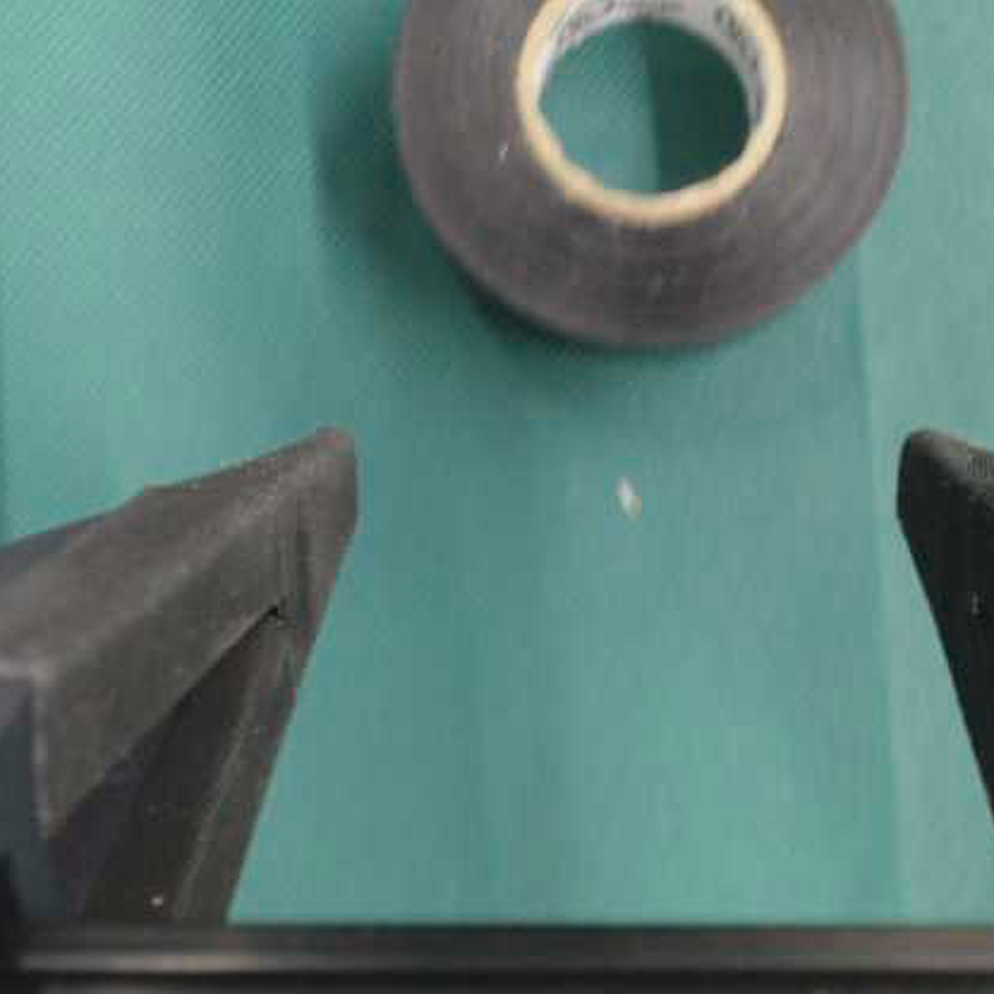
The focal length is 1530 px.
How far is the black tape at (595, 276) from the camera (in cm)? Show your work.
Physical size ≈ 7.0 cm
Opposite edges: (396, 94), (906, 94)
Size in pixels = 906 − 396 = 510 px
Depth = focal length × physical size / size in pixels = 1530 × 7.0 / 510 = 21.0 cm
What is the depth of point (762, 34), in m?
0.209
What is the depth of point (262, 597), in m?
0.137
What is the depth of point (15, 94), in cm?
22.2
